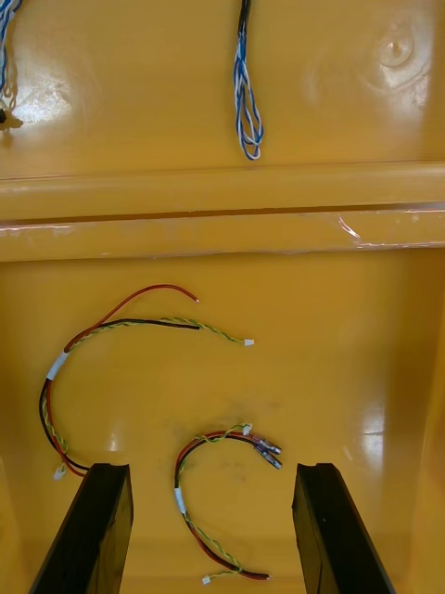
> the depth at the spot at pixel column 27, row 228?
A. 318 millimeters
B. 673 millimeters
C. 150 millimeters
C.
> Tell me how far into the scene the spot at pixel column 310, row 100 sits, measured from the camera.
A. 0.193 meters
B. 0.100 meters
A.
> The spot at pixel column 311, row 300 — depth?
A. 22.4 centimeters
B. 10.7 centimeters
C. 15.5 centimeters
A.
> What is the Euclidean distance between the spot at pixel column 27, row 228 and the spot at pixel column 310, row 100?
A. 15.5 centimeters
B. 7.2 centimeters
A.
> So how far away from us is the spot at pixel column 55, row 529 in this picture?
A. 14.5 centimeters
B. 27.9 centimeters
B.
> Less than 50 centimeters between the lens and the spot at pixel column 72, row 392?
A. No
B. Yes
B.
